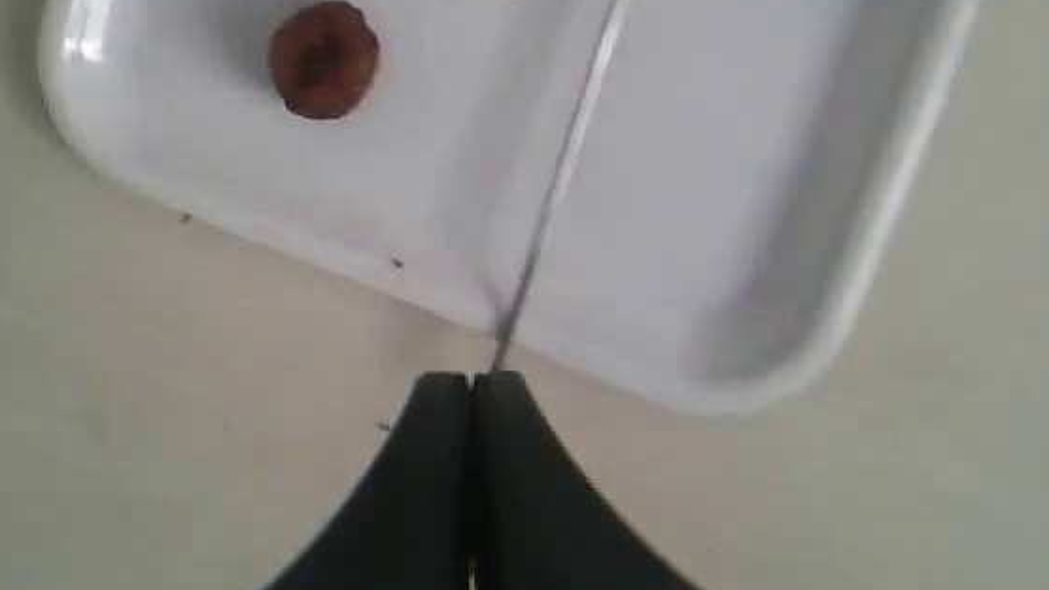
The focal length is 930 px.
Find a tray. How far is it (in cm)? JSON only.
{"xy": [768, 50], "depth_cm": 20.7}
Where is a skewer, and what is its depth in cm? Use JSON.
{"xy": [588, 87], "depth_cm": 21.5}
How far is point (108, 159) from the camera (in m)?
0.234
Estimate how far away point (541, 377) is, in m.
0.224
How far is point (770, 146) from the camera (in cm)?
20.9
